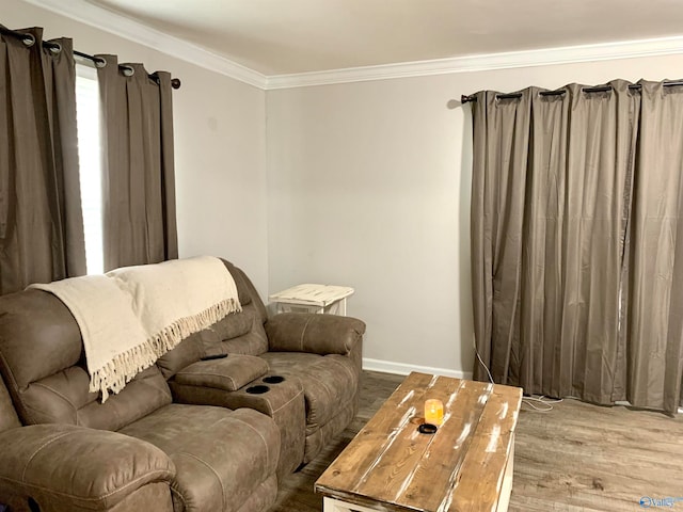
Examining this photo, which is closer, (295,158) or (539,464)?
(539,464)

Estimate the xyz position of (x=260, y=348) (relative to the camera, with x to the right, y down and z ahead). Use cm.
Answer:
(-52, 60, 342)

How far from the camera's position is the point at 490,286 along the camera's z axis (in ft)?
12.6

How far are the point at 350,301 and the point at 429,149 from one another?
4.58 feet

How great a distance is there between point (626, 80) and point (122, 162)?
321cm

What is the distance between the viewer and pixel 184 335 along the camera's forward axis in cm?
285

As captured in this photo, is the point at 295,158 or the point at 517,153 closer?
the point at 517,153

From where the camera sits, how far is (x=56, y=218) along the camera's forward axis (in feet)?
8.55

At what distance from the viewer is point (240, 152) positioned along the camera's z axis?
4.28 meters

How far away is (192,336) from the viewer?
115 inches

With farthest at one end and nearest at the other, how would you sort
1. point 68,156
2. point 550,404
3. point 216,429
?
point 550,404
point 68,156
point 216,429

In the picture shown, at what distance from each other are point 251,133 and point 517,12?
2312 millimetres

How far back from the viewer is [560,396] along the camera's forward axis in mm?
3744

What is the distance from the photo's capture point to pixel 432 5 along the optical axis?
278 cm

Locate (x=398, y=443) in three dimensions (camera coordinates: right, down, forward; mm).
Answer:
(232, 760, 2152)

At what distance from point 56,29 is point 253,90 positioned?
188cm

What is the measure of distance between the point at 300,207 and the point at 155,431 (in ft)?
8.65

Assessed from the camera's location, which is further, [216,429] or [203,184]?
[203,184]

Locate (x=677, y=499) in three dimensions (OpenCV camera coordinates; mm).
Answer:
(1624, 1180, 2568)

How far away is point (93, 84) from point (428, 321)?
9.36 feet

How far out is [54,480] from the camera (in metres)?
1.68

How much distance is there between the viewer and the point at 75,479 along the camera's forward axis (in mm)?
1650

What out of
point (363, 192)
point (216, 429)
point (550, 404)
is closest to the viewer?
point (216, 429)
